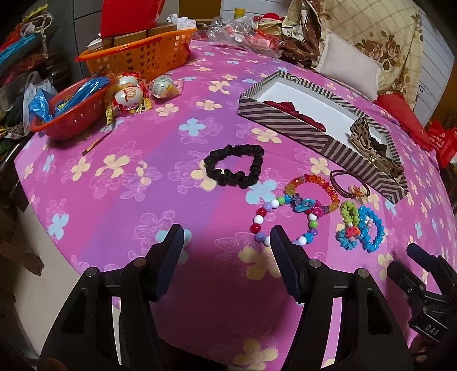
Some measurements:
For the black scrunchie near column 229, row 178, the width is 6.6 cm.
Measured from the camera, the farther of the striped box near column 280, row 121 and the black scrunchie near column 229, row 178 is the striped box.
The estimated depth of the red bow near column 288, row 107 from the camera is 27.2 cm.
